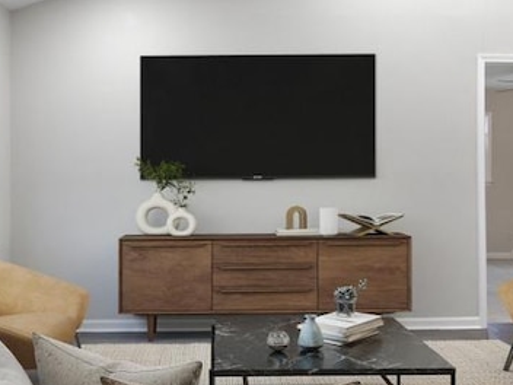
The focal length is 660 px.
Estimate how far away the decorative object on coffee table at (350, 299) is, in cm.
304.9
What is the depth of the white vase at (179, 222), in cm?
461.7
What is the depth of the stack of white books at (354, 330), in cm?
292.8
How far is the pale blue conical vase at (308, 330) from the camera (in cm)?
277.5
